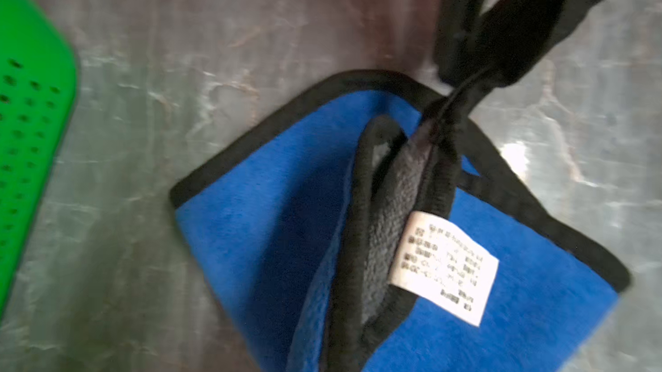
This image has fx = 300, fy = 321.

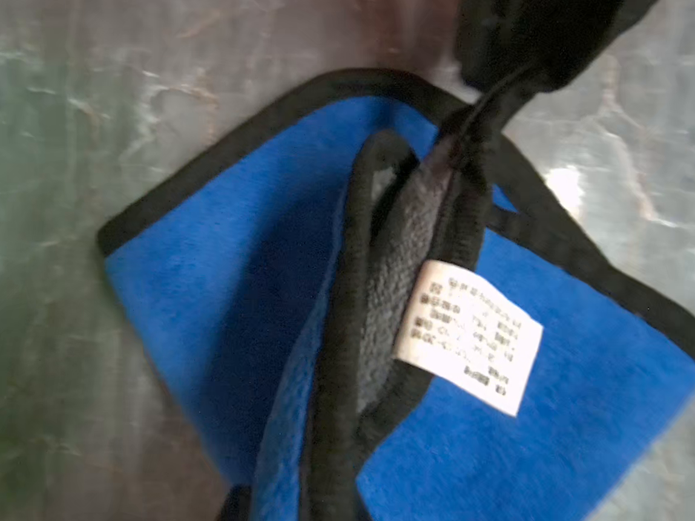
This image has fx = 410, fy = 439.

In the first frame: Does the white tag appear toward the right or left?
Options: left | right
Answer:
right
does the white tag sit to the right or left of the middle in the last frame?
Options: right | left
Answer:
right
